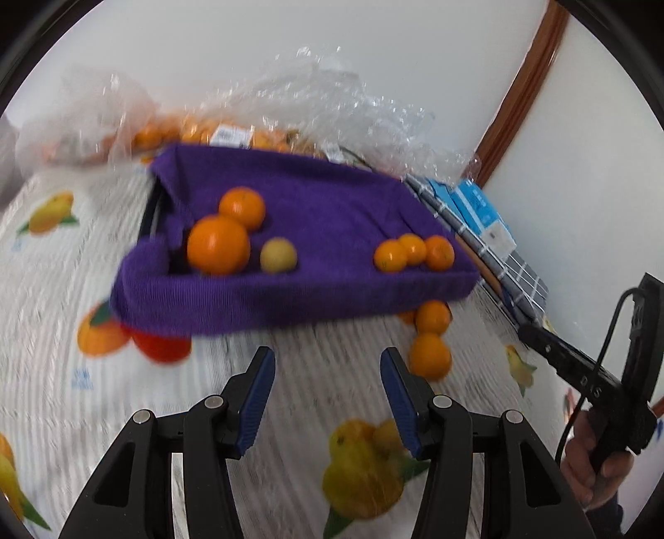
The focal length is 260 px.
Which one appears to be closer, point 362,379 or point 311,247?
point 362,379

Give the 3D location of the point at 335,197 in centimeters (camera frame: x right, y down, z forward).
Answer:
(1.0, -11.3, 30.7)

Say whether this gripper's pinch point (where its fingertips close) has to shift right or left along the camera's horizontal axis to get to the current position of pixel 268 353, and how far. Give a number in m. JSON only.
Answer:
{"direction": "left", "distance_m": 0.025}

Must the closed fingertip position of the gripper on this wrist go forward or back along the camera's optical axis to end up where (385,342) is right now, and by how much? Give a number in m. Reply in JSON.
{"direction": "forward", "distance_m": 0.060}

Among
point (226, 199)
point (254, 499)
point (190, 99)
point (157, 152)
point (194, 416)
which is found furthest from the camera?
point (190, 99)

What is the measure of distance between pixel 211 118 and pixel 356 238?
28.4 cm

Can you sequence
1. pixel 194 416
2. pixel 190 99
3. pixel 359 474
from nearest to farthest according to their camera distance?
pixel 194 416 < pixel 359 474 < pixel 190 99

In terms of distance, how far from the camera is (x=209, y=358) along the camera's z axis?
13.3 centimetres

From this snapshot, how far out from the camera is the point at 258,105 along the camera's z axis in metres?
0.315

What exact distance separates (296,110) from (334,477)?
1.500ft

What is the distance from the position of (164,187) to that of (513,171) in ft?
2.546

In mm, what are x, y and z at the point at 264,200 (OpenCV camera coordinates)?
(-65, -91, 247)

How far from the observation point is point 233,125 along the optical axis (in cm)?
29.5

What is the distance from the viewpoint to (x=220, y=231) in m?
0.141

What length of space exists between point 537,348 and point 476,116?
63.7 centimetres

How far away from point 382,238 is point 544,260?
1.779ft

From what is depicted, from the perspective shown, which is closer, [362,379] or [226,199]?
[362,379]

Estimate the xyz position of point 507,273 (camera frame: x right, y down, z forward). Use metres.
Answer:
(0.248, -0.020, 0.287)

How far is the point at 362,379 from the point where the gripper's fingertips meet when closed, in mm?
47

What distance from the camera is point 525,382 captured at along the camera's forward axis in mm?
221

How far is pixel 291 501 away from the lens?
0.094 m

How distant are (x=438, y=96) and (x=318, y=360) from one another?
1.985 ft

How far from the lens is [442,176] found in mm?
514

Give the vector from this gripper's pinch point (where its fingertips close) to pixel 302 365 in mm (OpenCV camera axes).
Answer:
(-15, 14, 23)

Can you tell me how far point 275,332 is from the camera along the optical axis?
0.162 m

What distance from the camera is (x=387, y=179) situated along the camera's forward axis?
353 millimetres

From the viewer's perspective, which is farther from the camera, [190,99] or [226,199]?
[190,99]
